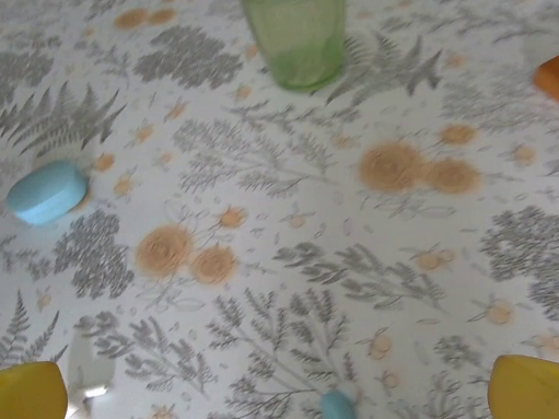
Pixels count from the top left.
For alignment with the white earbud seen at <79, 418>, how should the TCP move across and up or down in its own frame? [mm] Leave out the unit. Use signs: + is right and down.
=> (-113, +140)
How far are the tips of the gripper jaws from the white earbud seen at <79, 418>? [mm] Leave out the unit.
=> 209
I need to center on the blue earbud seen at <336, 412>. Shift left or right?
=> right
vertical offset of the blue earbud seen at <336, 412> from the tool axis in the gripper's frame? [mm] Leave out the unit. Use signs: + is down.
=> +109
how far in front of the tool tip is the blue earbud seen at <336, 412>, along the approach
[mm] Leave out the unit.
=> 84
